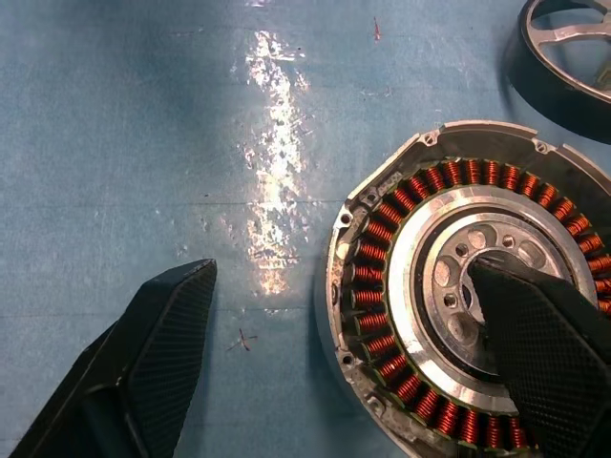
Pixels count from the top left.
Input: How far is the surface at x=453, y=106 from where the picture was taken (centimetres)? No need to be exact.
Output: 15 centimetres
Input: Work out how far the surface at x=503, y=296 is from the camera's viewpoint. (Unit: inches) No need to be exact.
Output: 3 inches
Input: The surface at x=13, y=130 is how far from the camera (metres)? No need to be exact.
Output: 0.13 metres
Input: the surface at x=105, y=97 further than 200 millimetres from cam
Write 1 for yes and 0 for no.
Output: 0
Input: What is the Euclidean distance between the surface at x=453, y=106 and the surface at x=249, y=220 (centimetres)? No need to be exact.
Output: 9 centimetres
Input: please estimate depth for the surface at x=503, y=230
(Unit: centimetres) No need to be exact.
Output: 11 centimetres
